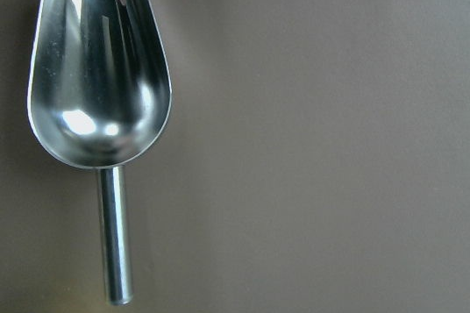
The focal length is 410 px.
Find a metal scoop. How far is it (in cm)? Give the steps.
Location: (100, 90)
Edges: (32, 126), (155, 139)
Span in pixels = sqrt((155 - 32)^2 + (139 - 126)^2) = 124 px
True span: about 8.3 cm
Distance = focal length * true span / span in pixels = 410 * 8.3 / 124 = 27.4 cm
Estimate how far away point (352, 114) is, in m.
0.329
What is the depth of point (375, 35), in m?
0.322
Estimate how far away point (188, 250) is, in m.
0.336
